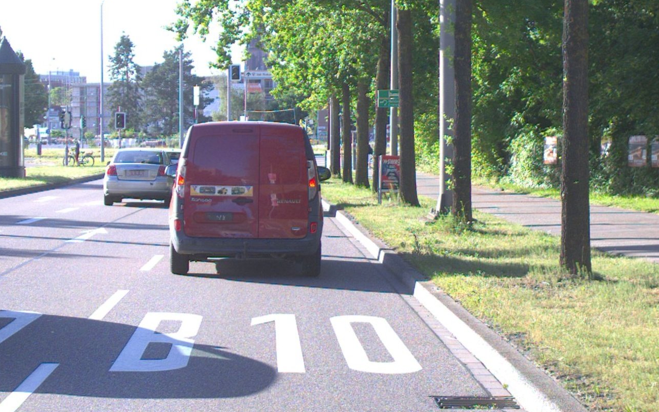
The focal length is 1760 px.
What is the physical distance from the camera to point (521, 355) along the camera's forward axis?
11479mm

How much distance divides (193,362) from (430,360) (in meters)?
1.65

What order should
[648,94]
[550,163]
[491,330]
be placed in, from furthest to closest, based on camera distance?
1. [550,163]
2. [648,94]
3. [491,330]

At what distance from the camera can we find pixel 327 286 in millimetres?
18524

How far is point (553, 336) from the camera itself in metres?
12.4

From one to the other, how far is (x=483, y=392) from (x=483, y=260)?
9.21 metres

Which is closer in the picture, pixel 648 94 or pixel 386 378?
pixel 386 378

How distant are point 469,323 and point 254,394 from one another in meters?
3.89

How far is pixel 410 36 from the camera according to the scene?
4264 centimetres

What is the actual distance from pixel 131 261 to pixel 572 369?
37.5 feet

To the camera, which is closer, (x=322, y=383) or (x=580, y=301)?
(x=322, y=383)

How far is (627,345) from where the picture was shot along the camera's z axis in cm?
1193

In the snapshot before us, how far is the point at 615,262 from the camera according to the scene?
1998 cm

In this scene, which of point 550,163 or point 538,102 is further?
point 538,102

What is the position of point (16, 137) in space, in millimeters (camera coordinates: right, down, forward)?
(-11784, -2573, 66113)

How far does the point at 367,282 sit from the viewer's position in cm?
1898

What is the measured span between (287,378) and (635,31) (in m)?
35.2

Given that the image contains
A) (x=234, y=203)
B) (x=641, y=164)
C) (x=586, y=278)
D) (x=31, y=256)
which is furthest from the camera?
(x=641, y=164)

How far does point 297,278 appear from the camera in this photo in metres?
19.5

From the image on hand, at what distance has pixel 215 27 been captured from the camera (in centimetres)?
5574

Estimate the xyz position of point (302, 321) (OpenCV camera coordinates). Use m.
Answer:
(-0.23, 0.96, 14.83)

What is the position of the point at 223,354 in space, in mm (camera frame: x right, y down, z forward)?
(-746, 1034, 12383)

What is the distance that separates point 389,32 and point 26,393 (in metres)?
38.0
